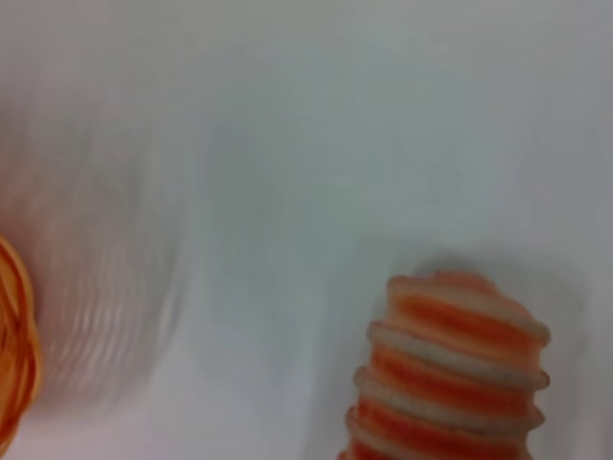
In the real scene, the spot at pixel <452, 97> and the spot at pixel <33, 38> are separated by 18.0cm, point to point.
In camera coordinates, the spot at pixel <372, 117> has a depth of 23.1cm.
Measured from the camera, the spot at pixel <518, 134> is 22.2cm away.
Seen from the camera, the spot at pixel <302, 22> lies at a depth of 23.6cm.
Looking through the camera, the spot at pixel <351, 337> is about 22.7cm away.
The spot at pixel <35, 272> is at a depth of 24.9cm.
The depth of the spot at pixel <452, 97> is 22.6cm.
